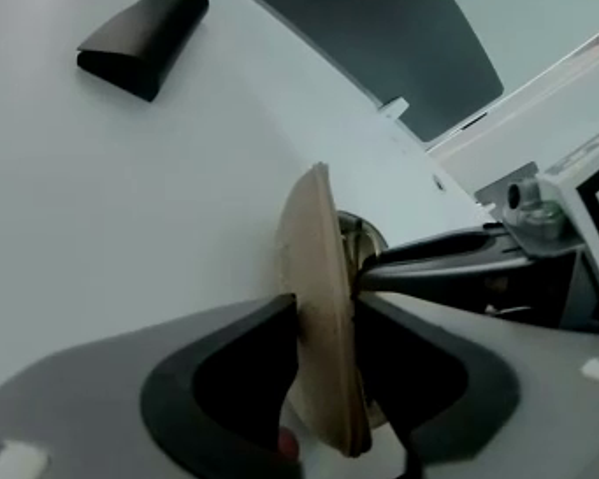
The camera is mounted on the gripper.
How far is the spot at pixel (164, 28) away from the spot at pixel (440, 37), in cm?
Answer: That's roughly 46.6 centimeters.
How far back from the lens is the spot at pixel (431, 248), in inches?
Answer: It's roughly 7.4 inches from the lens.
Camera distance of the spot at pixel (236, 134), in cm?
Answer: 21.7 centimeters, roughly.
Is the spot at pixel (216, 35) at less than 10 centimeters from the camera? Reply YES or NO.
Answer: NO.
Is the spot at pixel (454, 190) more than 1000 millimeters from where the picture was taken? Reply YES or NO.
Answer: NO.
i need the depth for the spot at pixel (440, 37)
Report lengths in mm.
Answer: I'd estimate 350 millimeters.
